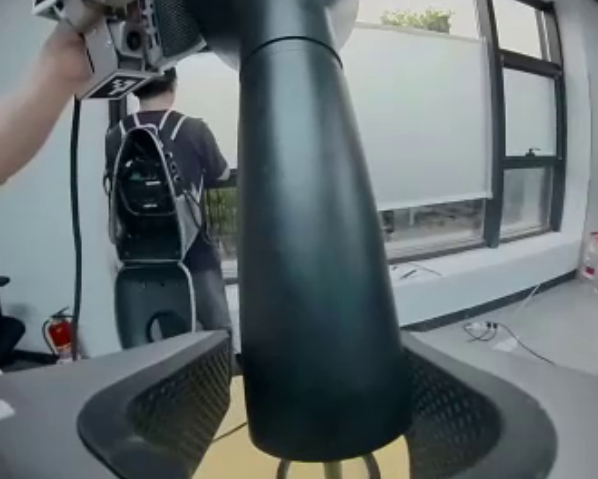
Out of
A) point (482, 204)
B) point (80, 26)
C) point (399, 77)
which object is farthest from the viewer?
point (482, 204)

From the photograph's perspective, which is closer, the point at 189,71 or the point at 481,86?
the point at 189,71

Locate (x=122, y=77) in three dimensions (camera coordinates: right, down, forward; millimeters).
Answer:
(-159, -138, 193)

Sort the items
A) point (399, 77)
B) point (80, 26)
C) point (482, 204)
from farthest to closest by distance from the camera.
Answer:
point (482, 204), point (399, 77), point (80, 26)

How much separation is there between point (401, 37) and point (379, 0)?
0.988 feet

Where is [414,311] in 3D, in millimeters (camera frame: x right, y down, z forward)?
(736, 475, 1690)

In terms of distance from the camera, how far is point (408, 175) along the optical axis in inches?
69.31

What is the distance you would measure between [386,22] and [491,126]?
3.650ft

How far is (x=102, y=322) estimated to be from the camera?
1434 millimetres

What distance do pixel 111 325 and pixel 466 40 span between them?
3.09m

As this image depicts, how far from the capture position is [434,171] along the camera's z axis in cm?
177.9

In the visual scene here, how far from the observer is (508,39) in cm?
158.6

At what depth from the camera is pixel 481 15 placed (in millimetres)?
1454

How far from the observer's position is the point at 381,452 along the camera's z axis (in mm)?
370

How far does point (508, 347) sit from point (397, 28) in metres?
2.20

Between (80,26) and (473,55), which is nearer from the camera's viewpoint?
(80,26)

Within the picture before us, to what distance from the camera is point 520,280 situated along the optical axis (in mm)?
1782

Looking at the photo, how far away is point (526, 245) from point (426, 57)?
5.592 ft

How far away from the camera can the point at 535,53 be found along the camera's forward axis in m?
1.67

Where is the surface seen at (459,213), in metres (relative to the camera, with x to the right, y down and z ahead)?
(1.255, -0.182, 1.952)

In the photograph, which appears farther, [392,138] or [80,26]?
[392,138]

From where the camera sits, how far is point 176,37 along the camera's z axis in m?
0.20

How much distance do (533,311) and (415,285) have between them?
1083 mm
